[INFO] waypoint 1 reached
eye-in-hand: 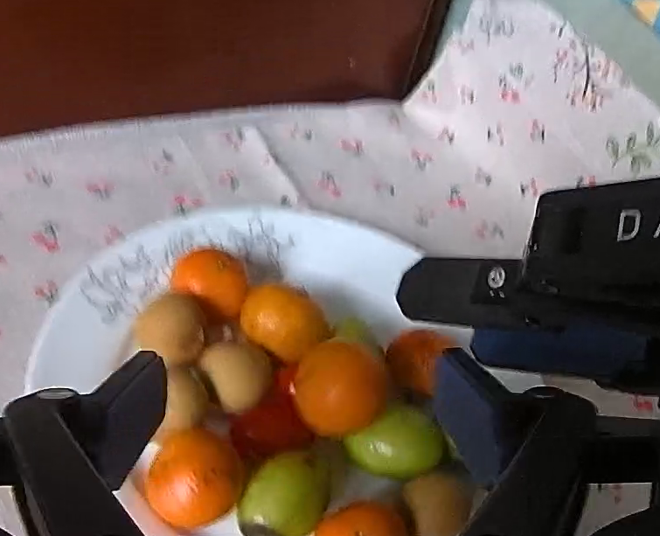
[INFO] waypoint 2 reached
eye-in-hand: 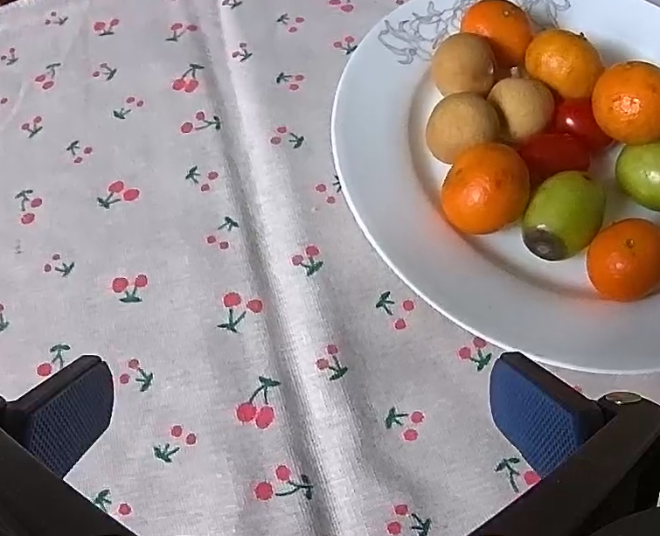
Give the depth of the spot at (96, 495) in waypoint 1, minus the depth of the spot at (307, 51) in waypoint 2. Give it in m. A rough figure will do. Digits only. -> -0.21
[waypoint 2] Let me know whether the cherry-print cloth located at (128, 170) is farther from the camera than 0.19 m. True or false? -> True
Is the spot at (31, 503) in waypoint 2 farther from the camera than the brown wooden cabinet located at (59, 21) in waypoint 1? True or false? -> False
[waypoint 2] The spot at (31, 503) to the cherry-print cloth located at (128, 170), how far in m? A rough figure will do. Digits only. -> 0.21
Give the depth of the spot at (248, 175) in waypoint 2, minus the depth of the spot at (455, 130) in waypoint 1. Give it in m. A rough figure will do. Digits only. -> -0.15
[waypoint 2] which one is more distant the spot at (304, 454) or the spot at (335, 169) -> spot at (335, 169)
